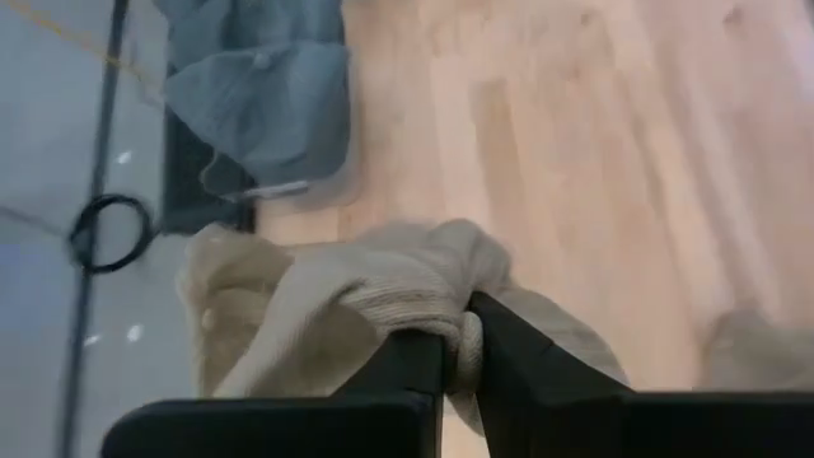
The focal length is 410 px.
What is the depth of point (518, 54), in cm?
54.3
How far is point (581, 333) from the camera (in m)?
0.12
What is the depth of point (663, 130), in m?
0.48
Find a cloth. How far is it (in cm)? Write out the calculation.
Location: (256, 88)
Edge pixels: (165, 93), (349, 93)
Size in pixels = 349 - 165 = 184 px
Physical size: about 17.9 cm
Depth = focal length * physical size / size in pixels = 410 * 17.9 / 184 = 39.9 cm
